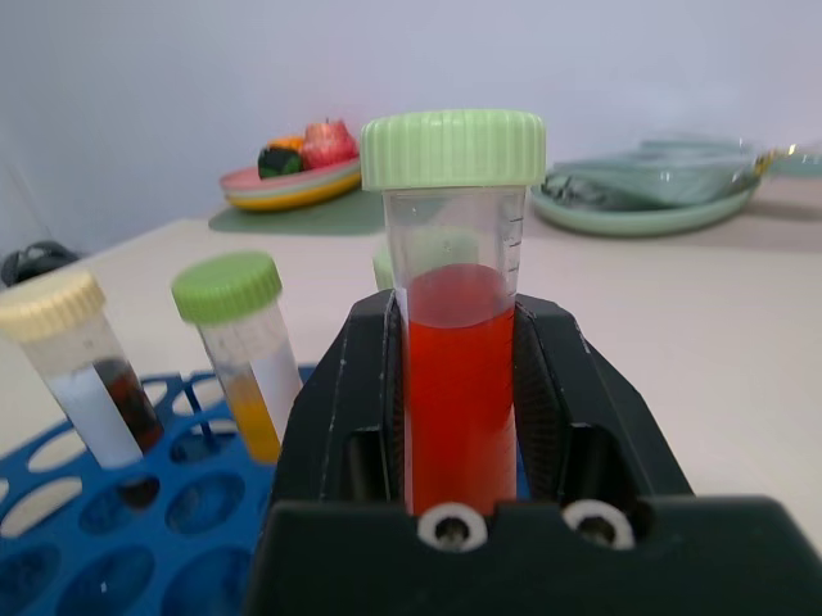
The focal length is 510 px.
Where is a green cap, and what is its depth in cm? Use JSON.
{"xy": [221, 289], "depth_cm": 15.0}
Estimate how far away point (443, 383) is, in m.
0.092
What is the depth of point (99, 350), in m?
0.181
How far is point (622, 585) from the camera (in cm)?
4.9
